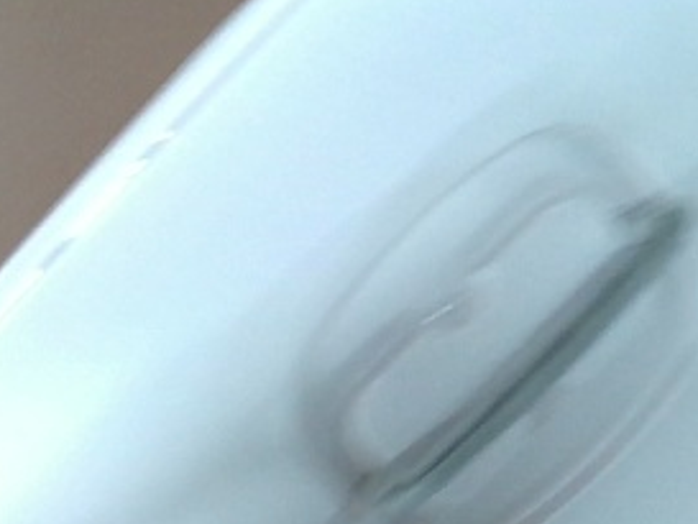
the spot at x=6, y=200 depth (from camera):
15 in.
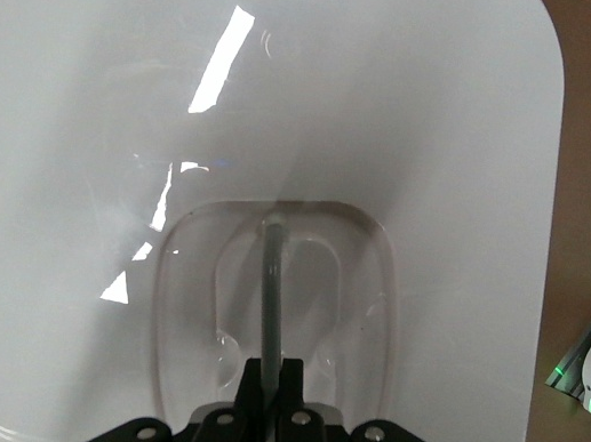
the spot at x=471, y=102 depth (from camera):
7 in.
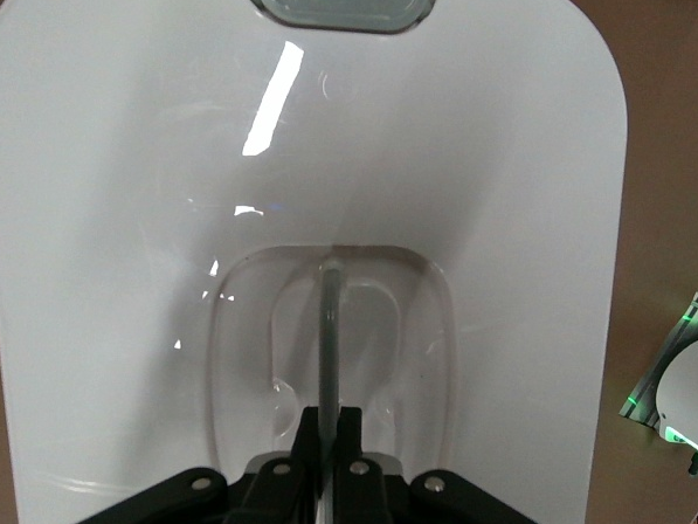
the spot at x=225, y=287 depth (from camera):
7 in.
